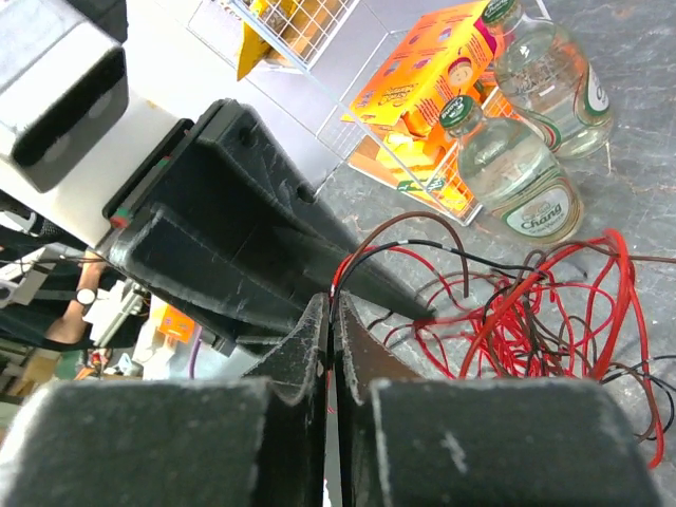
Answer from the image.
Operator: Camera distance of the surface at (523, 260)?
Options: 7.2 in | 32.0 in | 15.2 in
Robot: 15.2 in
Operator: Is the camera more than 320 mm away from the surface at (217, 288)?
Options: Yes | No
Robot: No
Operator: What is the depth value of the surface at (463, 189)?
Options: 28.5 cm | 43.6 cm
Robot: 43.6 cm
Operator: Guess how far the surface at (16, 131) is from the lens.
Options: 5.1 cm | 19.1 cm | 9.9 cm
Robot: 9.9 cm
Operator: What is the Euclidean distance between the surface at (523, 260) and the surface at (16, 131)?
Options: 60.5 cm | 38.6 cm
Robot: 38.6 cm
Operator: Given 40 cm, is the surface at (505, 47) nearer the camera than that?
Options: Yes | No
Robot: Yes
